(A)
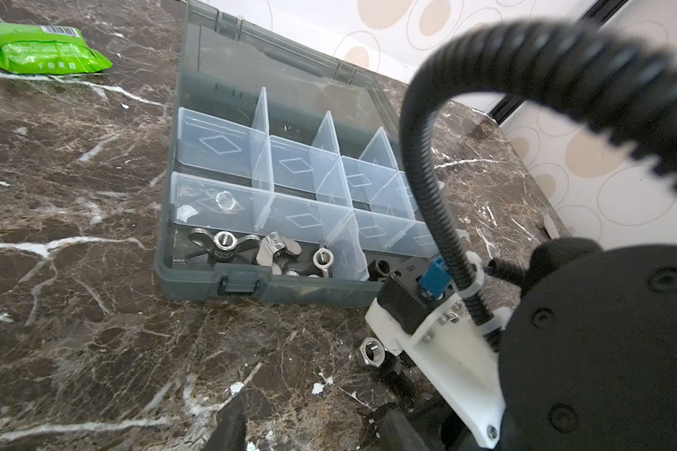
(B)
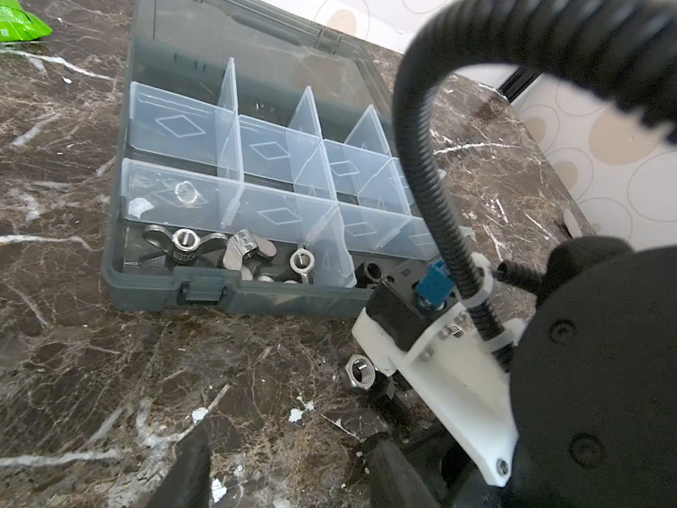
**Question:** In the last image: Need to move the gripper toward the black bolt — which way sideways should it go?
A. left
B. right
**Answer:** B

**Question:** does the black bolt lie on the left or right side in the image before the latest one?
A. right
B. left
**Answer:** A

